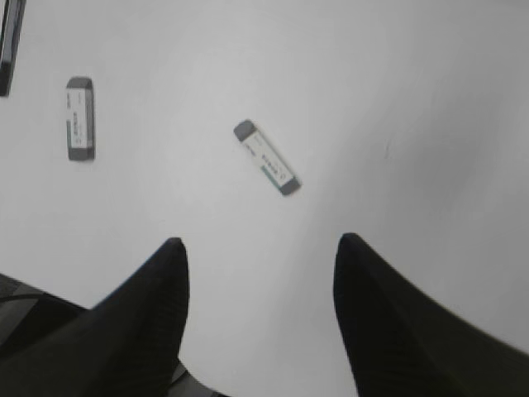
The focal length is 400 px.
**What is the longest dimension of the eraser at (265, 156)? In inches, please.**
At full length, the eraser at (265, 156) measures close to 2.5 in.

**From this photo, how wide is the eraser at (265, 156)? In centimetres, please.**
The true width of the eraser at (265, 156) is 1.7 cm.

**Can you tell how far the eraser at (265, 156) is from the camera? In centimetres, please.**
The distance from the camera to the eraser at (265, 156) is 29.5 cm.

